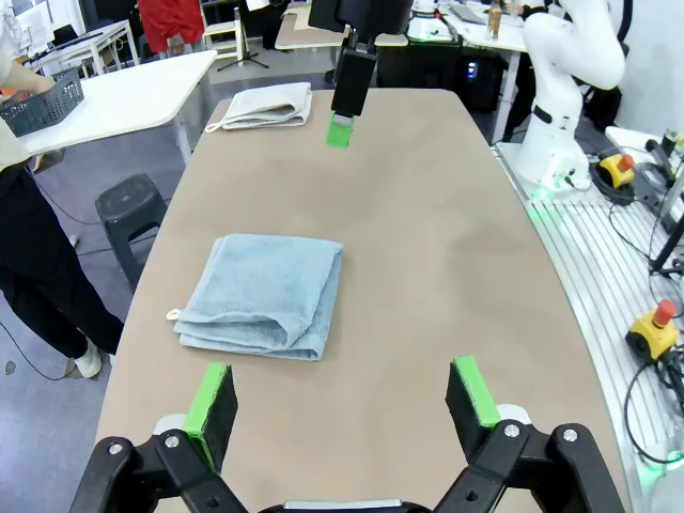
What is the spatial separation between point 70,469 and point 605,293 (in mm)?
1753

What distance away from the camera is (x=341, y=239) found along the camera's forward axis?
55.4 centimetres

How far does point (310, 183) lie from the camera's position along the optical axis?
2.118 ft

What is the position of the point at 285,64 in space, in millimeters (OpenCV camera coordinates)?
(-519, -1902, 3395)

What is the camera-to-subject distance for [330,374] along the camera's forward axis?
41.7 centimetres

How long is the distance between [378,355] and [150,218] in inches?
52.19

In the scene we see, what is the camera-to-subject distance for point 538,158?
81.0 cm

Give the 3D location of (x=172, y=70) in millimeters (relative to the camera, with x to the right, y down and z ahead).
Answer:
(-583, -671, 1156)

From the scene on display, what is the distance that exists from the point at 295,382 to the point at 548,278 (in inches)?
14.53

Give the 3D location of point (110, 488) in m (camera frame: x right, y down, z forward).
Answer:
(-0.057, 0.056, 0.073)

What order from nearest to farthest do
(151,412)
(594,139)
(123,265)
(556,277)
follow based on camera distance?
(151,412) → (556,277) → (123,265) → (594,139)

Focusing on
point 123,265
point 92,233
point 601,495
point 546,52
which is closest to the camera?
point 601,495

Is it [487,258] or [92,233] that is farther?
[92,233]

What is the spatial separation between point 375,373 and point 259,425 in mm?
139

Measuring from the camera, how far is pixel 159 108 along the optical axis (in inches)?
36.70

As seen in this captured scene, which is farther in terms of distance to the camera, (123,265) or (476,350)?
(123,265)

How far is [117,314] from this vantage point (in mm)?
1572

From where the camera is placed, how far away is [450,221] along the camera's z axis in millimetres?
575

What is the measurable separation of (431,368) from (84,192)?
2.630 metres

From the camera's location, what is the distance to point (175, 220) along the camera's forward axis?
0.595 meters

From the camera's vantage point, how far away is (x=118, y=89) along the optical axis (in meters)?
1.089

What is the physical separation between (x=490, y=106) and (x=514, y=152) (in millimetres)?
2097

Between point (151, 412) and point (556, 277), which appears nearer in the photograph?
point (151, 412)
